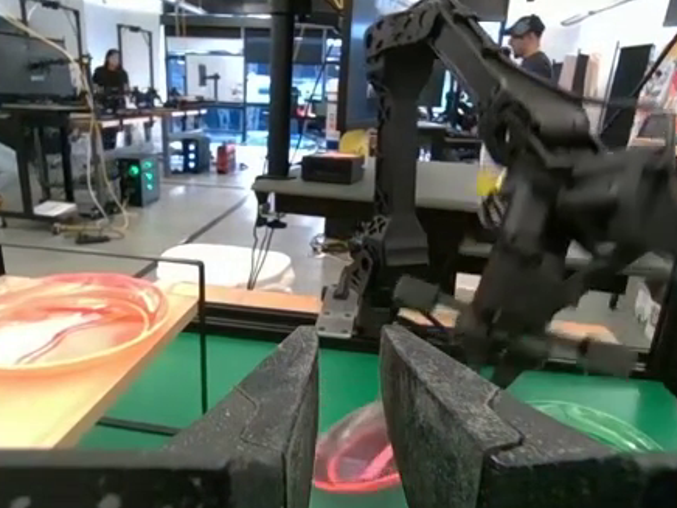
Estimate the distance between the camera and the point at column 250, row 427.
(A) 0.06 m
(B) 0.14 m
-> (A)
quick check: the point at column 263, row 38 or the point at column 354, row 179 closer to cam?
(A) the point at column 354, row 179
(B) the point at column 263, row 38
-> (A)
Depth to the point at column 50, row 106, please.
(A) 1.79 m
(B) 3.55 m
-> (B)
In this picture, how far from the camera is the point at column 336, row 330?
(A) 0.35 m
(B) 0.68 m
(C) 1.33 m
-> (B)
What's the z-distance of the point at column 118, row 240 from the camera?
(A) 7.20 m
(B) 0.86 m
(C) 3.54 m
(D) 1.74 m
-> (C)
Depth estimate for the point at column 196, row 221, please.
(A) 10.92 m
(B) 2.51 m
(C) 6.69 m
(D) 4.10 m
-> (D)
